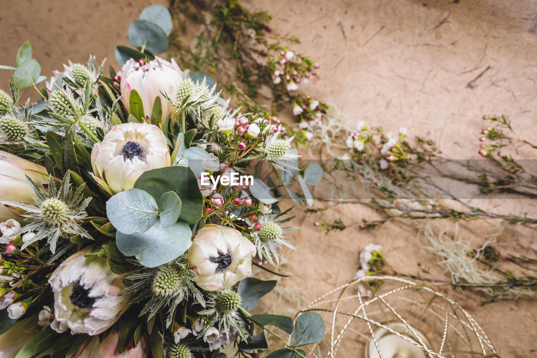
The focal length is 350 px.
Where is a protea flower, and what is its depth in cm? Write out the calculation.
Position in the image: (88, 294)
Opposite edges: (72, 255), (100, 356)
Size in the image = √((100 - 72)² + (356 - 255)²) = 105 px
True size ≈ 8.1 cm
Distance = focal length × true size / size in the image = 350 × 8.1 / 105 = 27.0 cm
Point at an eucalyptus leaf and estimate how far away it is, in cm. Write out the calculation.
Position in the image: (156, 243)
Opposite edges: (117, 248), (191, 238)
Size in the image = √((191 - 117)² + (248 - 238)²) = 75 px
True size ≈ 5.6 cm
Distance = focal length × true size / size in the image = 350 × 5.6 / 75 = 26.1 cm
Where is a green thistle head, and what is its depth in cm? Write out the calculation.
Position in the image: (168, 280)
Opposite edges: (155, 293), (180, 269)
Size in the image = √((180 - 155)² + (293 - 269)²) = 35 px
True size ≈ 2.8 cm
Distance = focal length × true size / size in the image = 350 × 2.8 / 35 = 28.0 cm
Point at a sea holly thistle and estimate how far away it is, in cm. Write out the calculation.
Position in the image: (55, 212)
Opposite edges: (21, 247), (84, 185)
Size in the image = √((84 - 21)² + (247 - 185)²) = 88 px
True size ≈ 6.9 cm
Distance = focal length × true size / size in the image = 350 × 6.9 / 88 = 27.4 cm
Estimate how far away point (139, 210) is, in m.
0.257
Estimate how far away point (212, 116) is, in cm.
33.0
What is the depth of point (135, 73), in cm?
31.3
